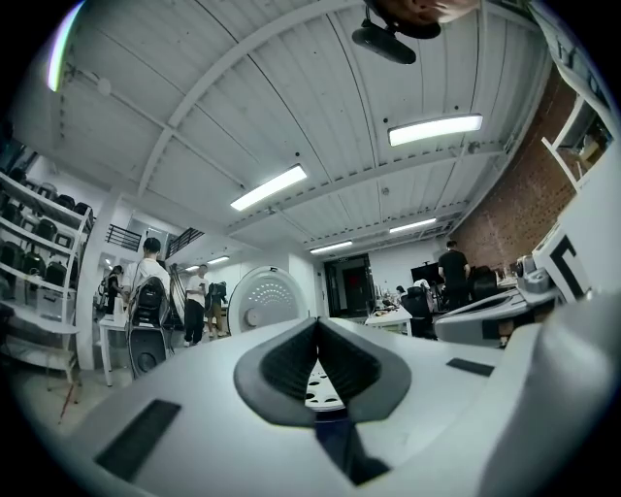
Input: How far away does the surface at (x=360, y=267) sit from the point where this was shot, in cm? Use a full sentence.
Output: The distance between the lens and the surface at (x=360, y=267) is 478 centimetres.
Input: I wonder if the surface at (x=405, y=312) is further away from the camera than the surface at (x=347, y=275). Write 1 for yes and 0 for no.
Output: 0
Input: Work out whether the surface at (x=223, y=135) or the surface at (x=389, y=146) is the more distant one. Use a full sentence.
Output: Of the surface at (x=223, y=135) and the surface at (x=389, y=146), the camera is farther from the surface at (x=389, y=146).
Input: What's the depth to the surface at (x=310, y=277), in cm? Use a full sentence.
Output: In this image, the depth of the surface at (x=310, y=277) is roughly 436 centimetres.
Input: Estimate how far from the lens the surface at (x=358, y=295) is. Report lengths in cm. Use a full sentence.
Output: The range from the camera to the surface at (x=358, y=295) is 446 centimetres.
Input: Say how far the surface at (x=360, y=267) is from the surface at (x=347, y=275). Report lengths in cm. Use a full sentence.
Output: Measured in 3D, the distance from the surface at (x=360, y=267) to the surface at (x=347, y=275) is 50 centimetres.
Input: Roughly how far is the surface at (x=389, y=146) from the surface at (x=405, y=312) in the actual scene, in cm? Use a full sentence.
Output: The straight-line distance between the surface at (x=389, y=146) and the surface at (x=405, y=312) is 238 centimetres.
